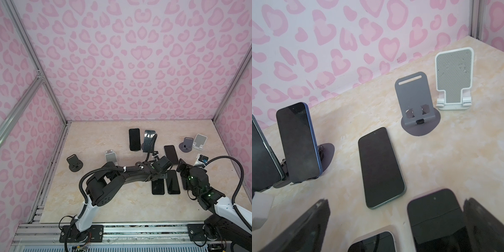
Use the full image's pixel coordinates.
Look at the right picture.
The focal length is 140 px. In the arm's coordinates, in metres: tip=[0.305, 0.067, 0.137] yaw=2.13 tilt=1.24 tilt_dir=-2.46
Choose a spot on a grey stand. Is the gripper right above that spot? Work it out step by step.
Grey stand: at (417, 102)
Going straight down, the gripper lands at: (426, 235)
Gap right in the picture ≈ 0.022 m (measured parallel to the ground, though from here the point appears left of the landing spot)
Gap up in the picture ≈ 0.177 m
Picture right, in the arm's axes = (cos(yaw), sin(yaw)) = (cos(2.13), sin(2.13)) = (-0.531, 0.848)
Picture up, in the arm's axes = (-sin(yaw), cos(yaw)) = (-0.848, -0.531)
Move = gap right · picture right + gap up · picture up = 0.022 · (-0.531, 0.848) + 0.177 · (-0.848, -0.531) = (-0.162, -0.075) m
Goal = tip + move = (0.305, 0.067) + (-0.162, -0.075) = (0.143, -0.008) m
Distance to move = √((-0.162)² + (-0.075)²) = 0.179 m
Lined up (within 0.02 m)? 0.179 ≥ 0.02, so no
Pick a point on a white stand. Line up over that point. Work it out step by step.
White stand: at (454, 78)
Going straight down, the gripper lands at: (426, 235)
Gap right in the picture ≈ 0.099 m
Gap up in the picture ≈ 0.220 m
Picture right, in the arm's axes = (cos(yaw), sin(yaw)) = (cos(2.13), sin(2.13)) = (-0.531, 0.848)
Picture up, in the arm's axes = (-sin(yaw), cos(yaw)) = (-0.848, -0.531)
Move = gap right · picture right + gap up · picture up = 0.099 · (-0.531, 0.848) + 0.220 · (-0.848, -0.531) = (-0.239, -0.033) m
Goal = tip + move = (0.305, 0.067) + (-0.239, -0.033) = (0.066, 0.034) m
Distance to move = √((-0.239)² + (-0.033)²) = 0.241 m
Already lined up (within 0.02 m)? 0.241 ≥ 0.02, so no
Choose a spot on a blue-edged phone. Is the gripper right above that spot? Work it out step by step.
Blue-edged phone: at (297, 142)
Going straight down, the gripper lands at: (426, 235)
Gap right in the picture ≈ -0.227 m
Gap up in the picture ≈ 0.149 m
Picture right, in the arm's axes = (cos(yaw), sin(yaw)) = (cos(2.13), sin(2.13)) = (-0.531, 0.848)
Picture up, in the arm's axes = (-sin(yaw), cos(yaw)) = (-0.848, -0.531)
Move = gap right · picture right + gap up · picture up = -0.227 · (-0.531, 0.848) + 0.149 · (-0.848, -0.531) = (-0.006, -0.272) m
Goal = tip + move = (0.305, 0.067) + (-0.006, -0.272) = (0.299, -0.205) m
Distance to move = √((-0.006)² + (-0.272)²) = 0.272 m
Lined up (within 0.02 m)? 0.272 ≥ 0.02, so no
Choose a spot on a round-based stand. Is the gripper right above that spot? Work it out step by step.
Round-based stand: at (327, 150)
Going straight down, the gripper lands at: (426, 235)
Gap right in the picture ≈ -0.214 m
Gap up in the picture ≈ 0.171 m
Picture right, in the arm's axes = (cos(yaw), sin(yaw)) = (cos(2.13), sin(2.13)) = (-0.531, 0.848)
Picture up, in the arm's axes = (-sin(yaw), cos(yaw)) = (-0.848, -0.531)
Move = gap right · picture right + gap up · picture up = -0.214 · (-0.531, 0.848) + 0.171 · (-0.848, -0.531) = (-0.031, -0.272) m
Goal = tip + move = (0.305, 0.067) + (-0.031, -0.272) = (0.274, -0.205) m
Distance to move = √((-0.031)² + (-0.272)²) = 0.274 m
Lined up (within 0.02 m)? 0.274 ≥ 0.02, so no
